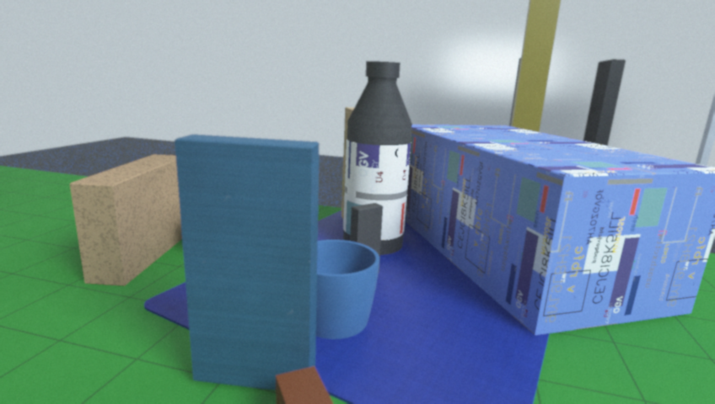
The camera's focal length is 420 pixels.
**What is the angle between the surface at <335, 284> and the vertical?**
2 degrees

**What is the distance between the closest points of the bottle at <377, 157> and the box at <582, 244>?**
2.7 centimeters

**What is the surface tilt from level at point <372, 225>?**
90 degrees

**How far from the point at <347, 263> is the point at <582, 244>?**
15.2 centimeters

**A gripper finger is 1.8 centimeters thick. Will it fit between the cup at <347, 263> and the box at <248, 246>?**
yes

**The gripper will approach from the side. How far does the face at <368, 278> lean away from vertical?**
3 degrees

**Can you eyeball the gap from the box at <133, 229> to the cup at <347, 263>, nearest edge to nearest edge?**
13.5 centimeters

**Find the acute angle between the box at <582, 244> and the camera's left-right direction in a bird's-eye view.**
75 degrees

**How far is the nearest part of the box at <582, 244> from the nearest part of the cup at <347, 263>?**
9.5 centimeters

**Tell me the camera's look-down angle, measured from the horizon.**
16 degrees

